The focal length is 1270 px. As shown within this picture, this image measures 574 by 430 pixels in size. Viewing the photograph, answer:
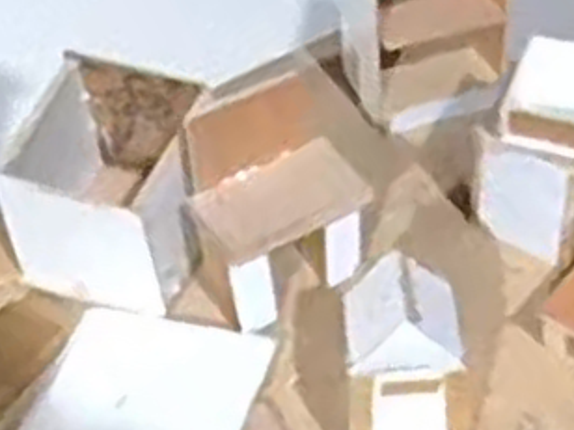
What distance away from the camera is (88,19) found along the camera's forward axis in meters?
1.09

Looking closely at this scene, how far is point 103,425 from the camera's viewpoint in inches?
23.66

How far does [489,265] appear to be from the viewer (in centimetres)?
66.5

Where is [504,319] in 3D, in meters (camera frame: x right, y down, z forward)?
(0.111, 0.053, 0.641)

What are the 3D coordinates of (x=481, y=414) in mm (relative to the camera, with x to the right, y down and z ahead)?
(93, 95, 603)

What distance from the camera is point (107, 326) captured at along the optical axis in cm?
64.9

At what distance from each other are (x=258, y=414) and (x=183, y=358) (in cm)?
4.5

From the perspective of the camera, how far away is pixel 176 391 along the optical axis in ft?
2.00

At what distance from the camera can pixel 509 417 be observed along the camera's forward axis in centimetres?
59.9

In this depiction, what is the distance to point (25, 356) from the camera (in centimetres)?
65.0

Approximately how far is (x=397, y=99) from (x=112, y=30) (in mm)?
417

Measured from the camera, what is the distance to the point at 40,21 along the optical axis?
3.561 feet

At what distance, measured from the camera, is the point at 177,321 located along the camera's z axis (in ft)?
2.14

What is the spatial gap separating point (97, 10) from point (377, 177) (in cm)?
44.8

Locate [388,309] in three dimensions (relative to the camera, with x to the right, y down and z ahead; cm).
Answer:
(4.3, 4.0, 53.1)
